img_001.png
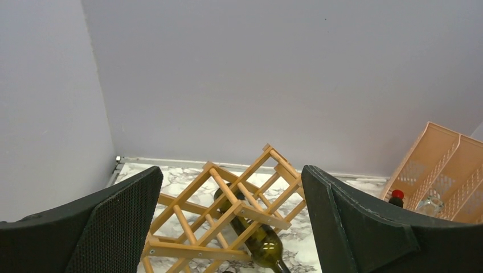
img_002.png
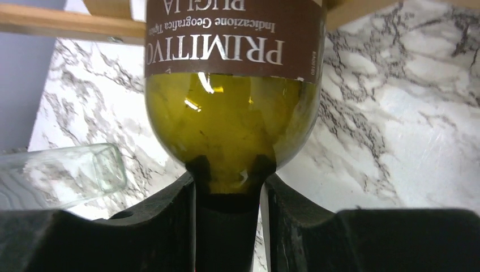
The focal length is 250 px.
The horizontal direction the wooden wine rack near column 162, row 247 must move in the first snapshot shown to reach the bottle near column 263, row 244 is right.
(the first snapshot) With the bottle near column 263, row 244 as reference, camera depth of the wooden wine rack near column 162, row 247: closer.
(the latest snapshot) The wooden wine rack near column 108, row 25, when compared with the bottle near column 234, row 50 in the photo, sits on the left.
